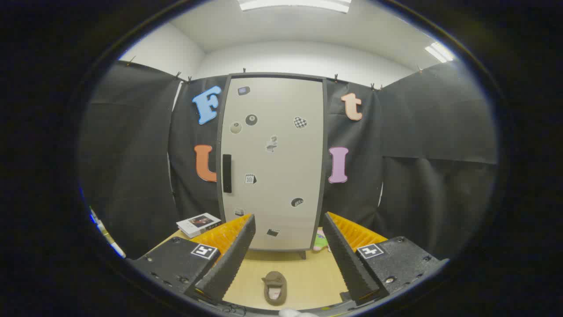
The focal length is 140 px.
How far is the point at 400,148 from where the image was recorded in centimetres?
81.7

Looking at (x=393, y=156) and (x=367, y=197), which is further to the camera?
(x=367, y=197)

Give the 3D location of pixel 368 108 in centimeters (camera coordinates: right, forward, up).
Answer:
(75.3, 104.6, 54.2)

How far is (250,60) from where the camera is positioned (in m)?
1.016

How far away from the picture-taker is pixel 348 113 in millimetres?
1053

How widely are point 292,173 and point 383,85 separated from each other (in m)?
1.578

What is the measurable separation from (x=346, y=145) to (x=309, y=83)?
739 millimetres

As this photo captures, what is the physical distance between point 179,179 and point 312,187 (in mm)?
1048

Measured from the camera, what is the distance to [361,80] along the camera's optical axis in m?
1.059

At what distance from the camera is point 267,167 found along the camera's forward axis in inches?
18.50

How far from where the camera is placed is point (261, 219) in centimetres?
48.5

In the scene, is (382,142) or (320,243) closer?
(320,243)

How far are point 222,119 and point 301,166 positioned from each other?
1.105 feet

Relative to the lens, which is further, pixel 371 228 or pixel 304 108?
pixel 371 228

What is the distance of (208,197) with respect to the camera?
91.4 centimetres

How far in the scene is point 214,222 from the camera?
2.348 ft

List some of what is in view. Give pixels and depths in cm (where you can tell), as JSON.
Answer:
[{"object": "book", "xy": [199, 223], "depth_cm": 65.2}, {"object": "dark vertical handle", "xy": [227, 173], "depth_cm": 45.4}, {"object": "small brown shoe", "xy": [275, 287]}, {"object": "cabinet", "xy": [272, 163], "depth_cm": 47.0}, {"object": "tabletop", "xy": [308, 275]}, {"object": "black cloth wall", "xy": [132, 154]}]

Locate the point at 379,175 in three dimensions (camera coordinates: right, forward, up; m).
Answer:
(0.829, 1.049, -0.152)
